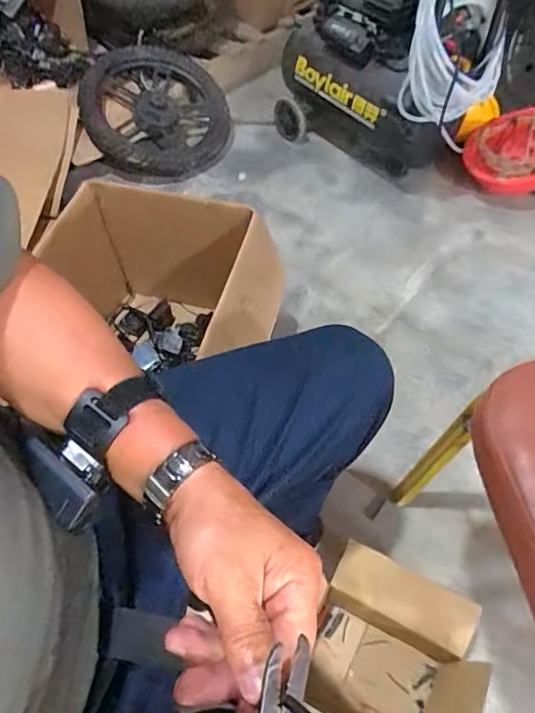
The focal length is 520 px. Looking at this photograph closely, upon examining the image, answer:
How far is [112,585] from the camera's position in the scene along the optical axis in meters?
0.39

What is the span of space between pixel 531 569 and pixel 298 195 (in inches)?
41.31

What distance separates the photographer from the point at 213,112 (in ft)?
4.61

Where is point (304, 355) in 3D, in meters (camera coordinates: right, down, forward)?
(0.039, -0.001, 0.548)

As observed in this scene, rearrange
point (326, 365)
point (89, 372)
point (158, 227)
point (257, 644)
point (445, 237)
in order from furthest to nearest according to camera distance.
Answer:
point (445, 237) → point (158, 227) → point (326, 365) → point (89, 372) → point (257, 644)

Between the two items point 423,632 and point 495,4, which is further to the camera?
point 495,4

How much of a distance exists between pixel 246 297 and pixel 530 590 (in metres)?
0.53

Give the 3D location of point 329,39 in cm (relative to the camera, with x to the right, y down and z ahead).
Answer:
(14.2, -71.7, 118.2)

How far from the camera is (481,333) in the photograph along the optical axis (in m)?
1.06

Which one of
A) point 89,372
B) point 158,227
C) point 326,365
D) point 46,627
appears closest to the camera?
point 46,627

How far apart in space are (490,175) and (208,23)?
945mm

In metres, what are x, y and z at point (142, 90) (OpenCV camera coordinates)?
(-0.330, -0.700, 1.373)

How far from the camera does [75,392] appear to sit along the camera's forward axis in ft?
1.12

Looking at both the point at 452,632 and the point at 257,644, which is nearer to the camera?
the point at 257,644

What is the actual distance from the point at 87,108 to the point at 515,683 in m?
1.42

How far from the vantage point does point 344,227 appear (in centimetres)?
121.3

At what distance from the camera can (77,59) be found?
4.644 feet

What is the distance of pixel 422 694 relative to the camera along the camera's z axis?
73.2cm

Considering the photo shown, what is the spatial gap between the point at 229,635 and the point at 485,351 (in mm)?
897

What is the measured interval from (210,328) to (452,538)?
512 millimetres

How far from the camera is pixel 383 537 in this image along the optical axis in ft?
2.84

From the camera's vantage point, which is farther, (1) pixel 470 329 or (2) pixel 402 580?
(1) pixel 470 329

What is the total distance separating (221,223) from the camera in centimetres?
89.1
